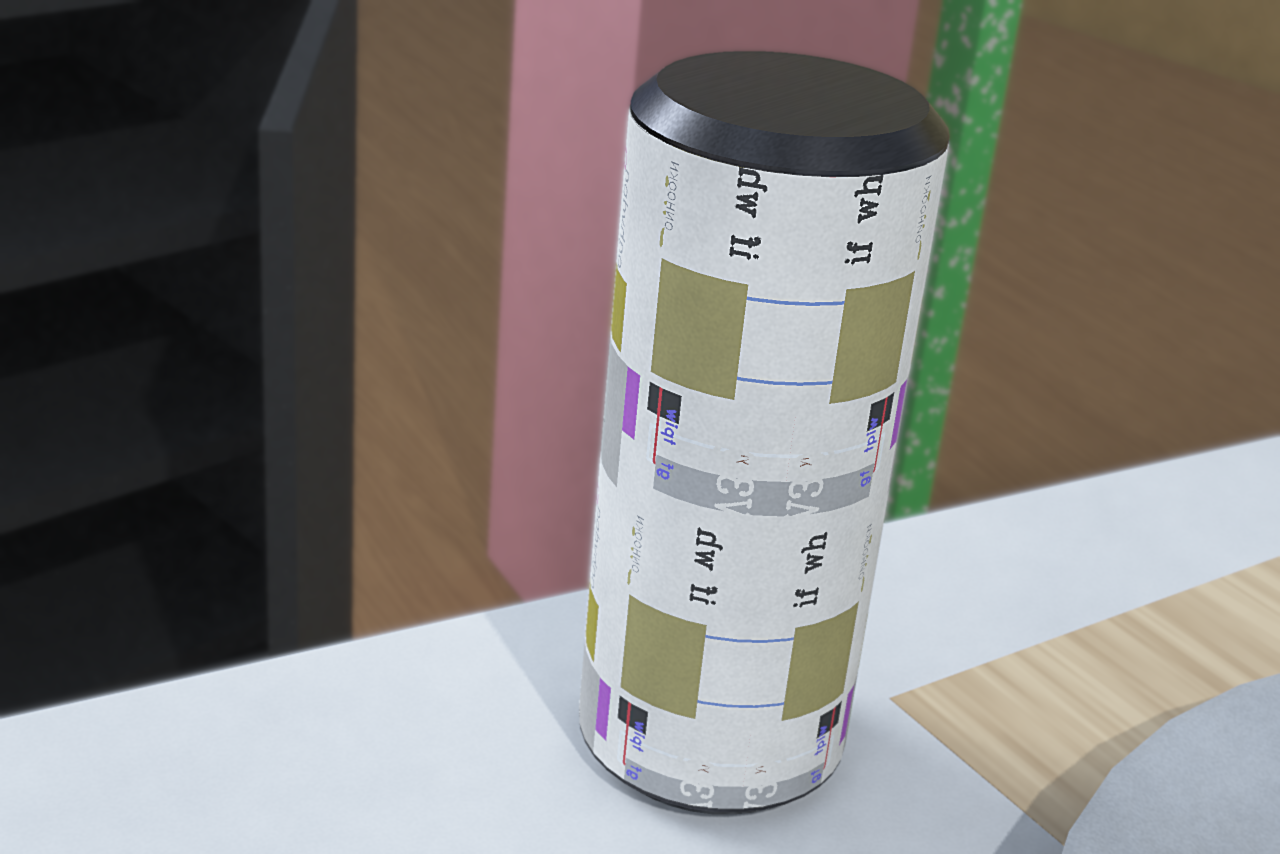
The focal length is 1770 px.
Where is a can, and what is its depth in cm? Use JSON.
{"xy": [751, 417], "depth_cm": 29.0}
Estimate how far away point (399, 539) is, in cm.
187.8
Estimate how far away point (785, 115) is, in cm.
27.9
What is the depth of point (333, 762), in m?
0.338
